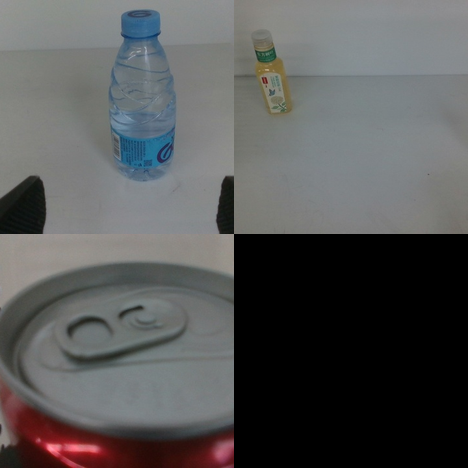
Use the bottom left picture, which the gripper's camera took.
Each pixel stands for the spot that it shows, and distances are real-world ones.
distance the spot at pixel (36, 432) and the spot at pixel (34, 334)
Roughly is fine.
~5 inches

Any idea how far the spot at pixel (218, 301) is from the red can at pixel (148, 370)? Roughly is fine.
approx 3 inches

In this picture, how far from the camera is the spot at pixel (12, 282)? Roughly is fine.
Roughly 9 inches from the viewpoint.

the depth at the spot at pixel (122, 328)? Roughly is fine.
Estimated at 8 inches.

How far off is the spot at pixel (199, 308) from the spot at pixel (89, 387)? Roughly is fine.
Around 4 inches, point to point.

